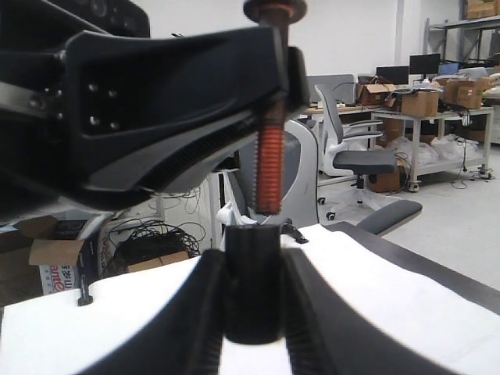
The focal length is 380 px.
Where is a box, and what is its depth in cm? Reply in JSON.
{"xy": [420, 105], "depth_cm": 312.2}
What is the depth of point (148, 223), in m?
2.462
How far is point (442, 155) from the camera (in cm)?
347.9
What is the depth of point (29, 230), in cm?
183.8
